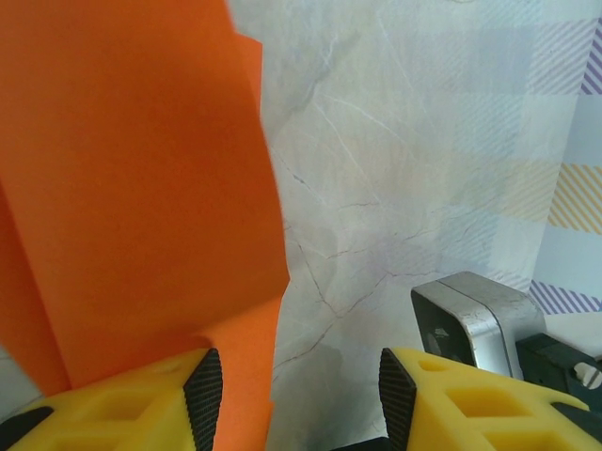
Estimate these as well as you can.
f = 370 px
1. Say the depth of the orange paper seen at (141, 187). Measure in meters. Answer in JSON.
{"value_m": 0.071}
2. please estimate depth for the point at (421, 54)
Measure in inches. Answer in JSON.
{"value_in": 5.4}
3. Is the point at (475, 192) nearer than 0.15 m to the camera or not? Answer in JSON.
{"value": false}
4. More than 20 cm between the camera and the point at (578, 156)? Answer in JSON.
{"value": true}
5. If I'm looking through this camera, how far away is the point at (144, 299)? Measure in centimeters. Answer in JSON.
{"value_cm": 7.6}
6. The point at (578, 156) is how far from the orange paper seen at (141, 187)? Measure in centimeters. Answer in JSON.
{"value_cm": 57.2}
